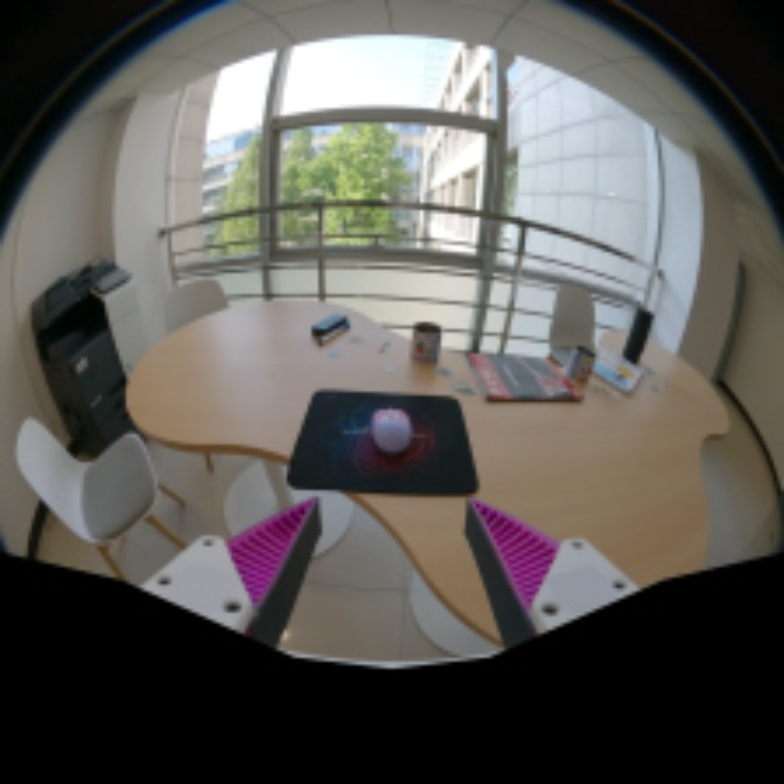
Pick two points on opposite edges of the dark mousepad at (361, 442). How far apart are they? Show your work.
Real span ≈ 29.2 cm
Endpoints: (299, 442), (467, 442)
Span in pixels = 467 − 299 = 168 px
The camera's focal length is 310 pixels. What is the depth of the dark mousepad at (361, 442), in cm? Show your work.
Depth = focal length × real span ÷ span in pixels = 310 × 29.2 ÷ 168 = 53.9 cm
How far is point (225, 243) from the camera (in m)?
1.80
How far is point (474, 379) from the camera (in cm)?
70.3
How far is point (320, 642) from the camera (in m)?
0.74
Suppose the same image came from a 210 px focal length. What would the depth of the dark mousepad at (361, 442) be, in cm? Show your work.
Depth = focal length × real span ÷ span in pixels = 210 × 29.2 ÷ 168 = 36.5 cm
